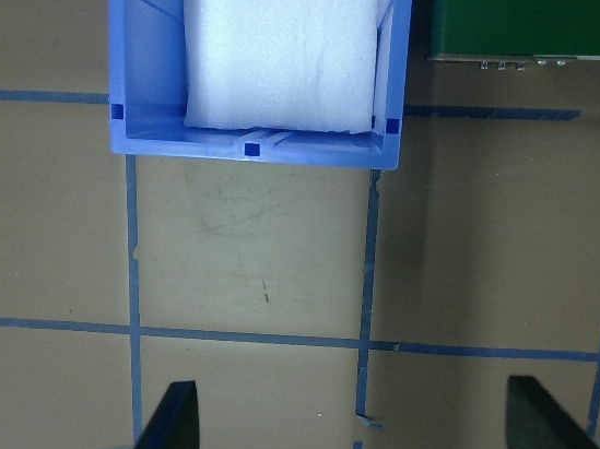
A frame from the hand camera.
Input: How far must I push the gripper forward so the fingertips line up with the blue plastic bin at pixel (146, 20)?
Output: Roughly 0.230m
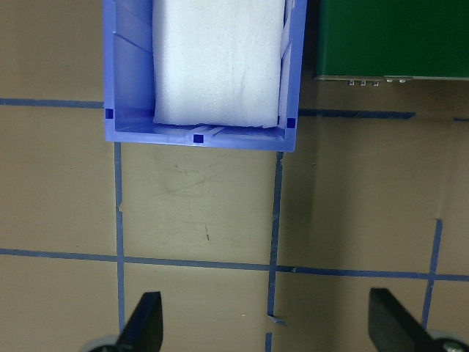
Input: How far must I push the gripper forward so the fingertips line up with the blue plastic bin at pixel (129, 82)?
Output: Roughly 0.240m
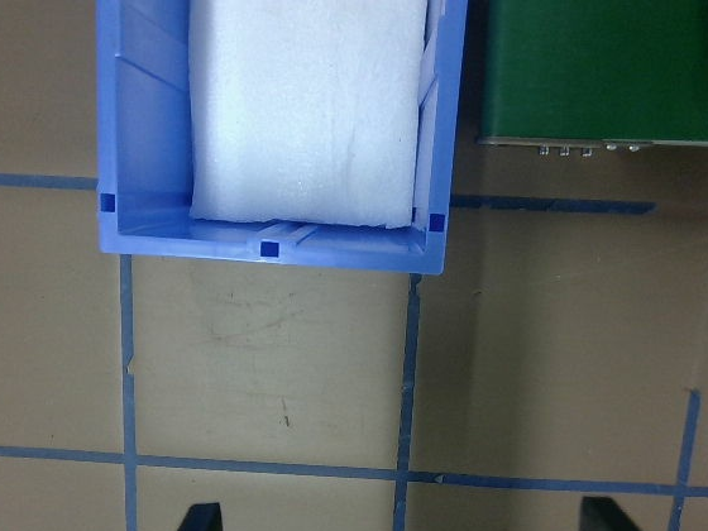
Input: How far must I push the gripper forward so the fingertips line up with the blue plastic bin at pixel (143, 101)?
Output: Roughly 0.216m
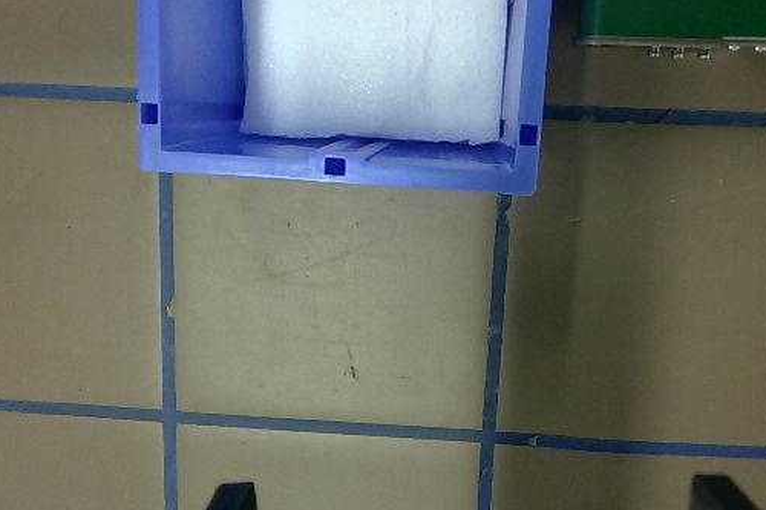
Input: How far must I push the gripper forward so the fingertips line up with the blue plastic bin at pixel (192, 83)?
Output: Roughly 0.243m
